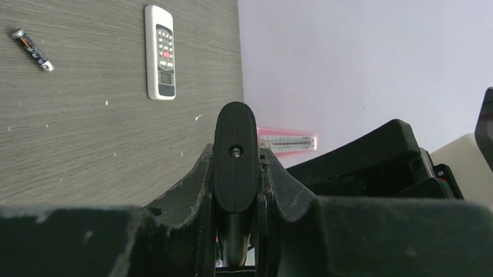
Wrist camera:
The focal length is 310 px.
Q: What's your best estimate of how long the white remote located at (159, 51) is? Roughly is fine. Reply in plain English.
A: I'd guess 13 cm.
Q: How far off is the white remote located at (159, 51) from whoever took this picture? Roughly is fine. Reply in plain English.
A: 44 cm.
